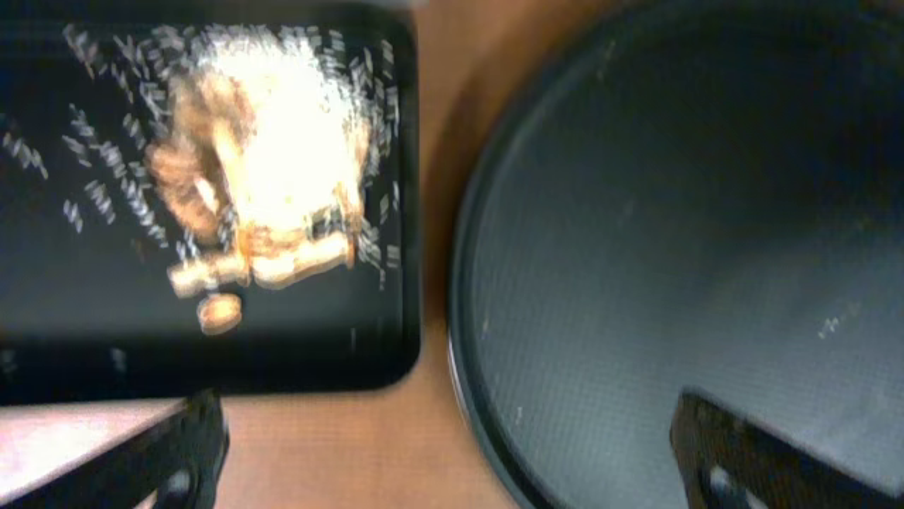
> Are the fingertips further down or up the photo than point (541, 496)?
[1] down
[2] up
2
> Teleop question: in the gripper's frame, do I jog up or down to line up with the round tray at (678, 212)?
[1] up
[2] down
2
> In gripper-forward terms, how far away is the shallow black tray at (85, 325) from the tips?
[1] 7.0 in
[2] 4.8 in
2
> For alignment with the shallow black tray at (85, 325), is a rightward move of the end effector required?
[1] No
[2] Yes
1
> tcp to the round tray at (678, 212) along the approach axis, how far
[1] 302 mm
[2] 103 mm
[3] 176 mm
3
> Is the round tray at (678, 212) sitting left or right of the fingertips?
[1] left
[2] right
2
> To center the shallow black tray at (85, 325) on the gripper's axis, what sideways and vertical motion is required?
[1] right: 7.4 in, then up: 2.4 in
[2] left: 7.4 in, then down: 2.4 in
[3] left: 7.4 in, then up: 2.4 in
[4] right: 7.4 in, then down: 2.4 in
2
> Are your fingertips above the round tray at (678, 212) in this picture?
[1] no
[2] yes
1
